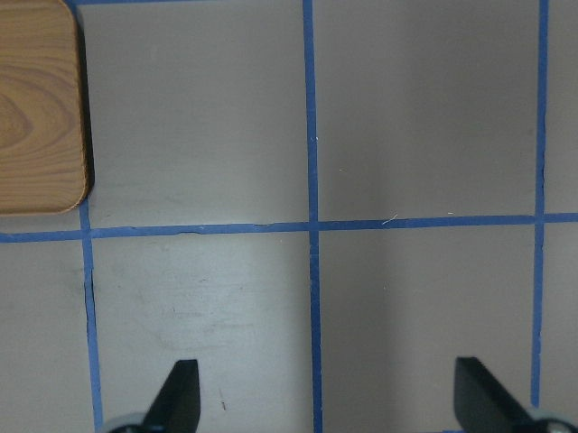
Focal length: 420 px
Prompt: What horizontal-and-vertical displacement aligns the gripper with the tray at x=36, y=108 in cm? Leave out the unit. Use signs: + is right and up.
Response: [-27.5, +14.1]

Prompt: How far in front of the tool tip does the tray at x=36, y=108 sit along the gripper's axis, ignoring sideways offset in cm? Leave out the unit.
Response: 28.4

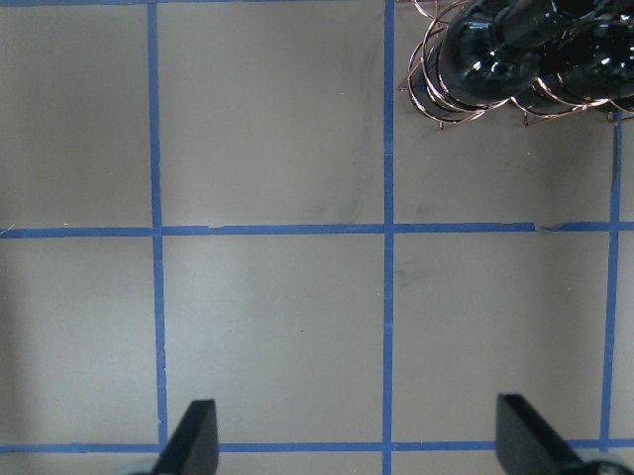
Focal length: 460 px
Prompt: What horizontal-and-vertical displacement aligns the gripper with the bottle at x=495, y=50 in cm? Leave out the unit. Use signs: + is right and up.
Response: [+10.0, +16.5]

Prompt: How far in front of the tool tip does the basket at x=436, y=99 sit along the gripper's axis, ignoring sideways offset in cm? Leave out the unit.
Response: 24.2

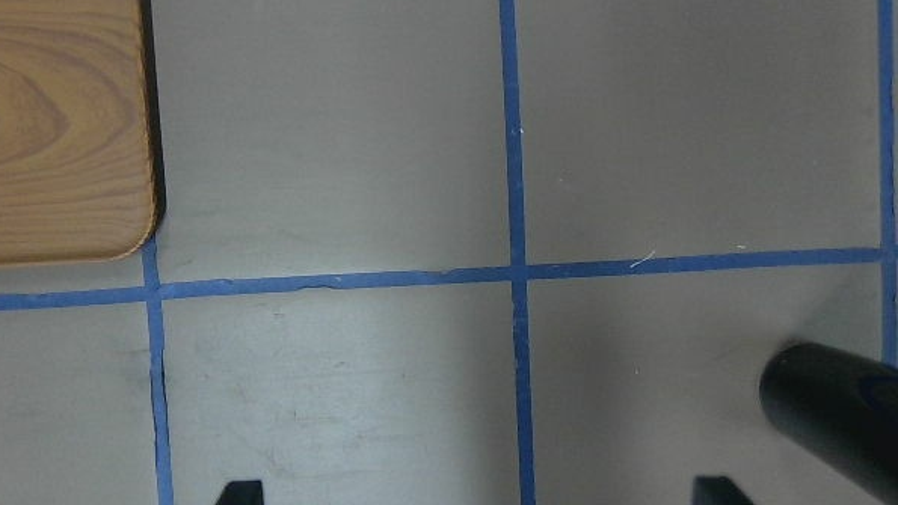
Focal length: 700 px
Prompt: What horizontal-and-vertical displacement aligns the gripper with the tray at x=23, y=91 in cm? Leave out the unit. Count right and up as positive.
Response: [-26.9, +12.5]

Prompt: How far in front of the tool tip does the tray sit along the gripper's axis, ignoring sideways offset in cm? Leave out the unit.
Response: 30.6

